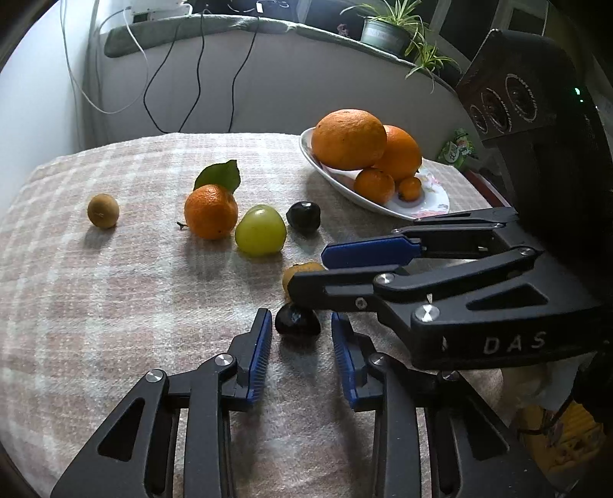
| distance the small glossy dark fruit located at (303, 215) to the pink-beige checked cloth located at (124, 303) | 0.13 m. |
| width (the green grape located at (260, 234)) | 0.03 m. |
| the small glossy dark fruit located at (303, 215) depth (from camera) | 0.17 m. |
